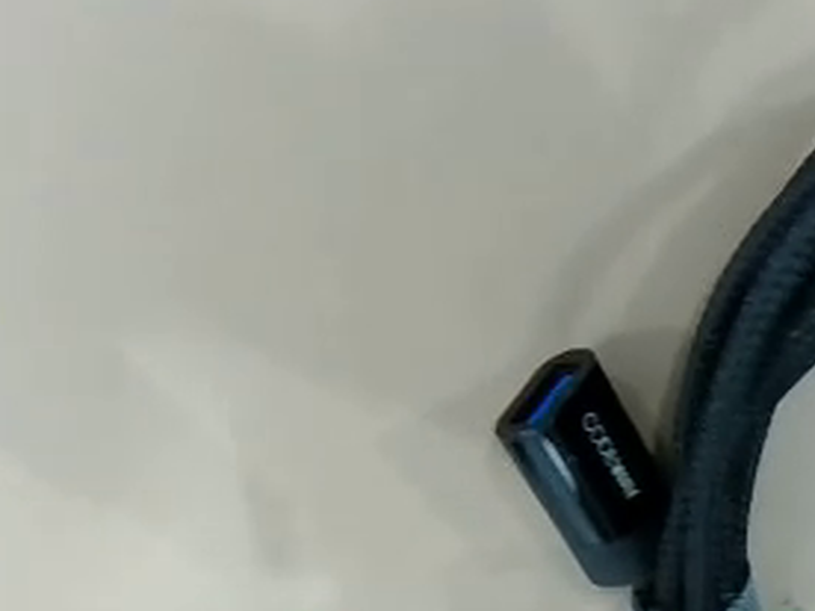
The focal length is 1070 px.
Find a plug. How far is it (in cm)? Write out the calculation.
Pixel: (580, 461)
Opposite edges: (534, 376), (648, 566)
Span in pixels = sqrt((648 - 534)^2 + (566 - 376)^2) = 222 px
Physical span: about 3.1 cm
Depth = focal length * physical span / span in pixels = 1070 * 3.1 / 222 = 14.9 cm
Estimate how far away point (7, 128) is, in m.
0.136
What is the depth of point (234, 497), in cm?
16.0
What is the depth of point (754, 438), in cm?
14.1
